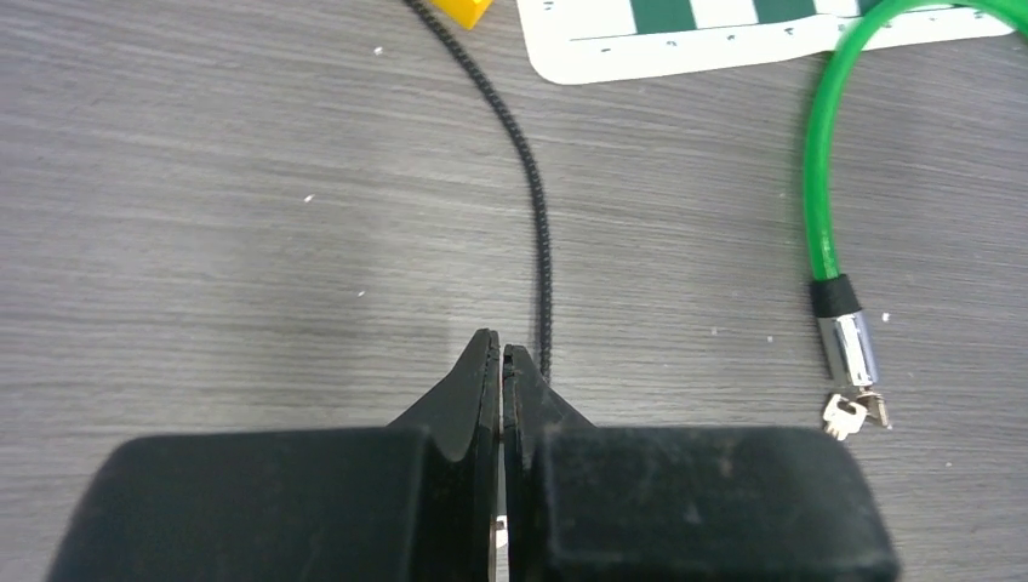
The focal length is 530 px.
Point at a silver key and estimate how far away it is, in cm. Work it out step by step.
Pixel: (844, 415)
Opposite edges: (825, 410), (859, 427)
Span in the image = √((859 - 825)² + (427 - 410)²) = 38 px
Physical span ≈ 2.2 cm
Depth = focal length · physical span / span in the image = 530 · 2.2 / 38 = 30.7 cm
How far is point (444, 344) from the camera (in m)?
0.23
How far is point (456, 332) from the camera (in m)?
0.23
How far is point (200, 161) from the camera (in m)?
0.21
